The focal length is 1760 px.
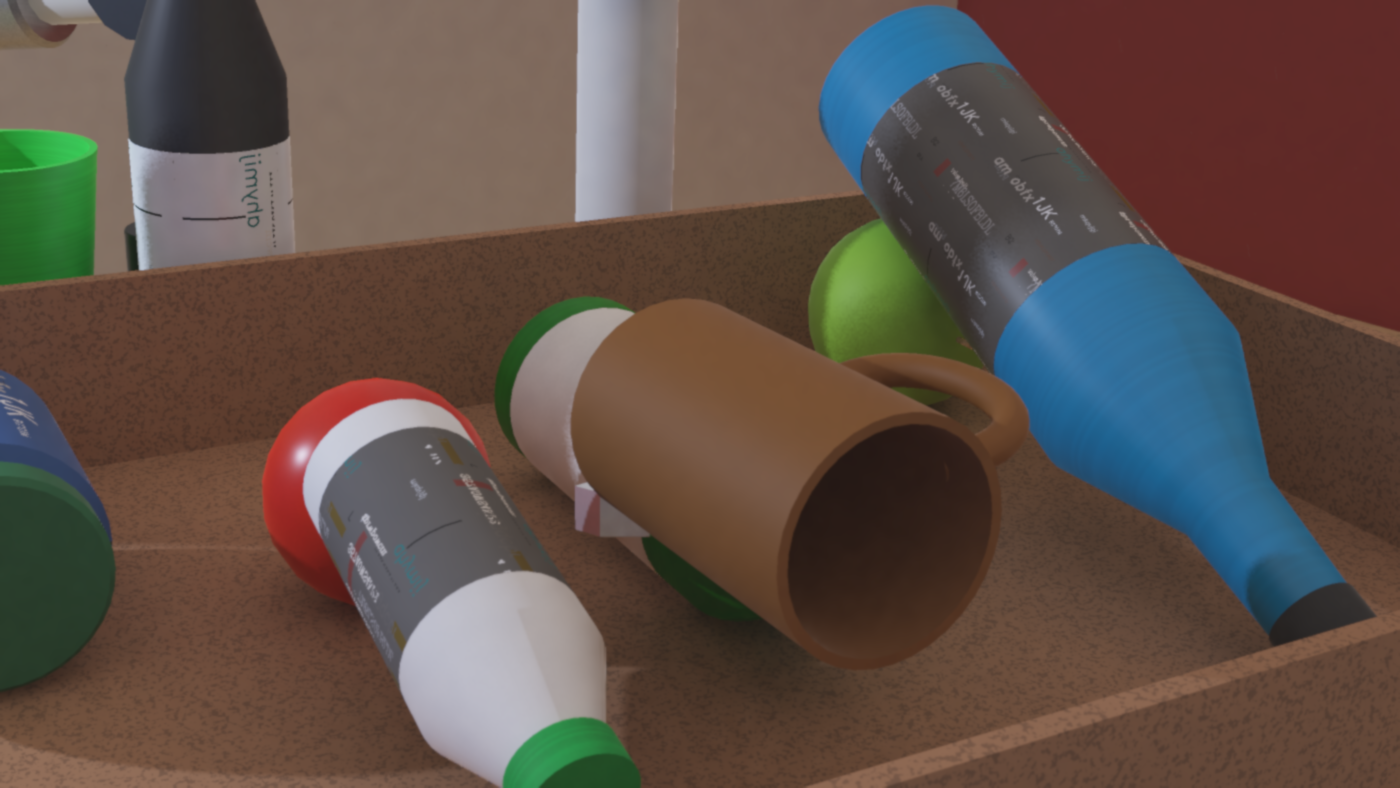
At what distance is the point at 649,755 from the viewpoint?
0.49 meters

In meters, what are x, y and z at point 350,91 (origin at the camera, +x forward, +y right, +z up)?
(3.253, -0.646, 0.559)

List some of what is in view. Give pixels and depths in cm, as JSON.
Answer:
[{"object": "mug", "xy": [756, 445], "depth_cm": 42.4}]

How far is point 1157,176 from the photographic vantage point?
13.419 feet

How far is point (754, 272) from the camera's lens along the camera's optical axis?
0.78 m

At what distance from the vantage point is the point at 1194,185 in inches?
158.45

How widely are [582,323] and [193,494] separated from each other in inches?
6.11

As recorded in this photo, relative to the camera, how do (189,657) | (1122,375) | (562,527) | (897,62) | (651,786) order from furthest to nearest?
(897,62) > (562,527) > (1122,375) > (189,657) > (651,786)

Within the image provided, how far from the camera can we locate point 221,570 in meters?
0.58

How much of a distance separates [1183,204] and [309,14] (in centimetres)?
204.1

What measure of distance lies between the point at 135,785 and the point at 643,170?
0.42 meters

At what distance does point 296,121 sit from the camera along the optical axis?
319.3cm

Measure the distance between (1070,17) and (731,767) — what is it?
390.8 cm

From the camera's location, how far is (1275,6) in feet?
12.41

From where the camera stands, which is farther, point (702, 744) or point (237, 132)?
point (237, 132)

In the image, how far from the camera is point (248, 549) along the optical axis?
600mm

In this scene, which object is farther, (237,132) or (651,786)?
(237,132)

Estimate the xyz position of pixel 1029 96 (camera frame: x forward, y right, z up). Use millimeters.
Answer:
(661, 124, 112)
